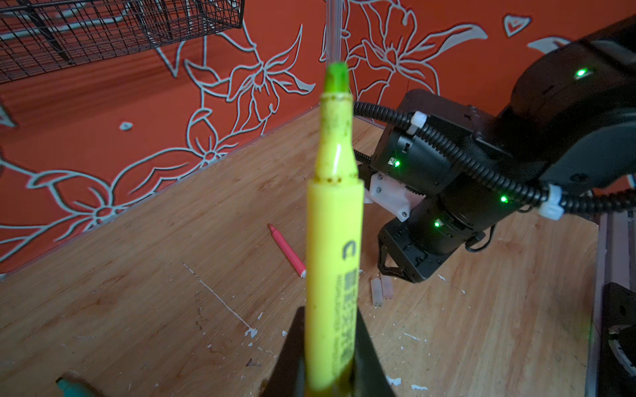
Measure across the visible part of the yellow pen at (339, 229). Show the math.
Actual span: about 1.4 cm
Opposite edges: (307, 229), (361, 230)
Span in pixels = sqrt((361 - 307)^2 + (230 - 229)^2) = 54 px
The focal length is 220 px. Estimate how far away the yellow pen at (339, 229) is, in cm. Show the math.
Depth = focal length * actual span / span in pixels = 220 * 1.4 / 54 = 5.7 cm
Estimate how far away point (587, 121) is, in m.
0.118
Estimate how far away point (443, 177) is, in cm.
17.3
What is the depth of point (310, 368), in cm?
6.5
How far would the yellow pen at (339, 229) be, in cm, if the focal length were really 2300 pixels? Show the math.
Depth = focal length * actual span / span in pixels = 2300 * 1.4 / 54 = 59.6 cm
